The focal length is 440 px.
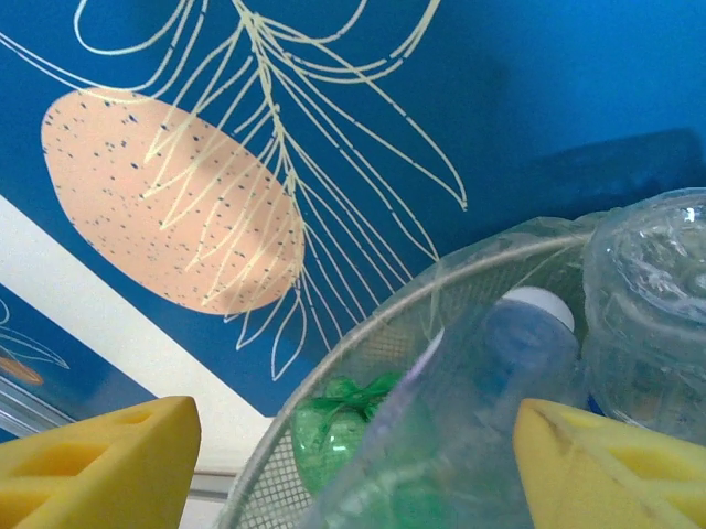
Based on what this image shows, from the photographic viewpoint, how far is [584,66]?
150 millimetres

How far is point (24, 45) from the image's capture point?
20.3cm

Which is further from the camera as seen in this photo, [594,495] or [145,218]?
[145,218]

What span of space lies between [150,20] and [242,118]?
5.2 cm

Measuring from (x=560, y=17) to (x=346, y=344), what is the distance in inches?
6.18

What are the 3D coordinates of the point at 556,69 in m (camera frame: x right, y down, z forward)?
(0.073, -0.069, 0.153)

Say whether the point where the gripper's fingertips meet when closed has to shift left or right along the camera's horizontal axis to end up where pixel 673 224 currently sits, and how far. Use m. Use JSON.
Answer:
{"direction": "right", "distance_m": 0.107}

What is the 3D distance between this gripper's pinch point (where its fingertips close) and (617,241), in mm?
117

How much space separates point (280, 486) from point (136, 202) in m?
0.182

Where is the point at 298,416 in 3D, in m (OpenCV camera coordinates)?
(-0.023, 0.065, 0.186)

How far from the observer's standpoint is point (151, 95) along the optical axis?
204 millimetres

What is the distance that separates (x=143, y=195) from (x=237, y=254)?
6.4 cm

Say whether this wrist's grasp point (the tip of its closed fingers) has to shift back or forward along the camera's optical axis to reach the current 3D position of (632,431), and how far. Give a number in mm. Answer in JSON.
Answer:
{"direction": "back", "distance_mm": 19}

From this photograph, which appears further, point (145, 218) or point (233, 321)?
point (233, 321)

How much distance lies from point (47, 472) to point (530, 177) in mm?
184

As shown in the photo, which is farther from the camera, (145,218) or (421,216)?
(145,218)

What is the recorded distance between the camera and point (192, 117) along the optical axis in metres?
0.207

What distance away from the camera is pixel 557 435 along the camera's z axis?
0.250ft

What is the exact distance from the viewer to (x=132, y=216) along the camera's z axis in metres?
0.271

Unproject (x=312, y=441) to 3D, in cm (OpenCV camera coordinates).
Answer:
(-1.6, 7.5, 18.4)

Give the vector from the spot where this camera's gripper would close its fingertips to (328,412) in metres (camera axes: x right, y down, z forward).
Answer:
(-0.011, 0.027, 0.084)

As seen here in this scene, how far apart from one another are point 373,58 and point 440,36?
1.04 inches

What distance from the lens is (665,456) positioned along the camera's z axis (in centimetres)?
7.0

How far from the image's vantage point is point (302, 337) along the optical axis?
319 mm

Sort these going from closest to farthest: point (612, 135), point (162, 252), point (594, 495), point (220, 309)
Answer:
point (594, 495) < point (612, 135) < point (162, 252) < point (220, 309)

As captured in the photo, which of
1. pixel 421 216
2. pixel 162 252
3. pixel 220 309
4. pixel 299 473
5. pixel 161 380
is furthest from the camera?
pixel 161 380

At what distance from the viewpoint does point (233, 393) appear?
1.379 feet
